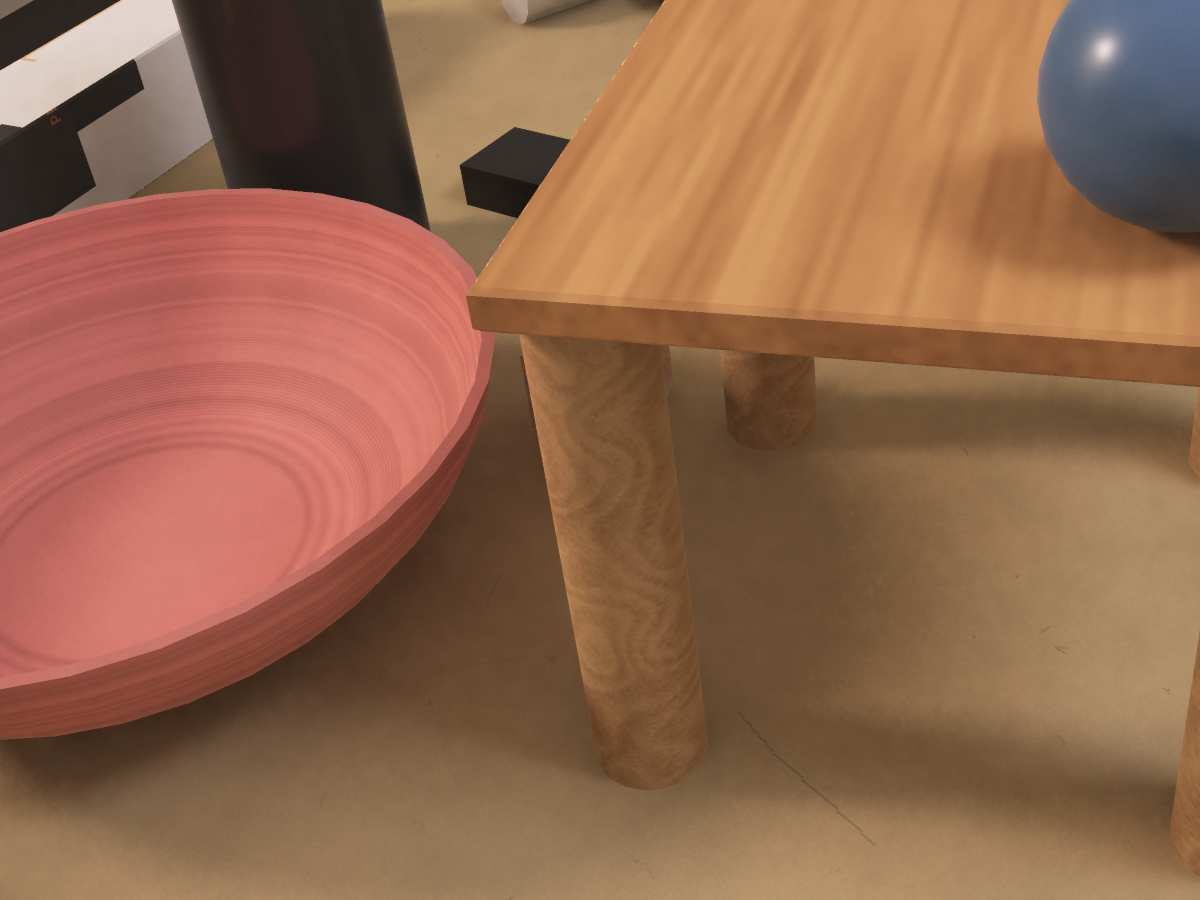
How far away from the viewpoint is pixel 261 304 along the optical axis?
0.415 metres

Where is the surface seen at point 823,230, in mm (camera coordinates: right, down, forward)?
(33, -33, 237)

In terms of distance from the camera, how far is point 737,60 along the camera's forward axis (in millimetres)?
288

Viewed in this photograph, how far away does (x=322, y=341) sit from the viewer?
1.334 ft

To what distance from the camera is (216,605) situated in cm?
35.3

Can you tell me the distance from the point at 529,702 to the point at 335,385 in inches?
4.54

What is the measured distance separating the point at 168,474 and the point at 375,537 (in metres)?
0.117

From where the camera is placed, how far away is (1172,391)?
378mm

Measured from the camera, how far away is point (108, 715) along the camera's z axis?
291mm

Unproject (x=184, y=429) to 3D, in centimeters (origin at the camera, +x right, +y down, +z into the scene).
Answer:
(-10.7, -0.5, 40.7)

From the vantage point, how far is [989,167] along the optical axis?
0.246m

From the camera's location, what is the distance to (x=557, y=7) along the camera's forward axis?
59.7cm

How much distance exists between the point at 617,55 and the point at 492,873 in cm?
35.5

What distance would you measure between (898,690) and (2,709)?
16.8 centimetres

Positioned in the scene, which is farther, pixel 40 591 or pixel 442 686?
pixel 40 591

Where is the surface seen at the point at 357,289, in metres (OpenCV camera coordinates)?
(-0.062, -0.041, 0.403)

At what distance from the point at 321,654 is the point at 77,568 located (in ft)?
0.227

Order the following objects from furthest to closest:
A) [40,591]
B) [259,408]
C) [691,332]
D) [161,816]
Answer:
[259,408], [40,591], [161,816], [691,332]

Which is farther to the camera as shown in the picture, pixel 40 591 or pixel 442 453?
pixel 40 591

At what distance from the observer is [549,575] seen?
1.158 ft

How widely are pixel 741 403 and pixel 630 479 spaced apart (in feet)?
0.399

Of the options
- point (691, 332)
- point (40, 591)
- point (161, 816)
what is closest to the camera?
point (691, 332)

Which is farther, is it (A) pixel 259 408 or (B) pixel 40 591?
(A) pixel 259 408
